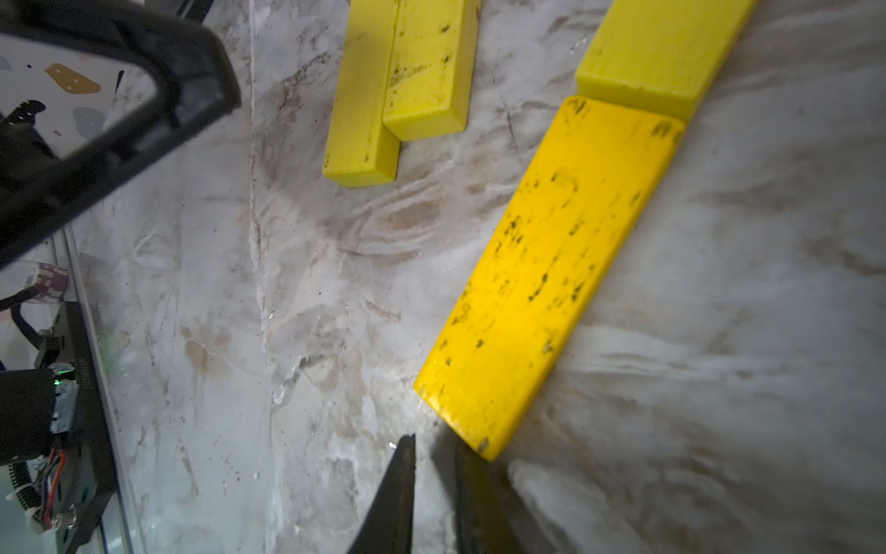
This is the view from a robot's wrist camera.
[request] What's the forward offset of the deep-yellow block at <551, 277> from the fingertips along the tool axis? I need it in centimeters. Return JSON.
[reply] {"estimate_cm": 0.8}
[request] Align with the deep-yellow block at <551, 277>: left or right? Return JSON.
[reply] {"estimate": "right"}
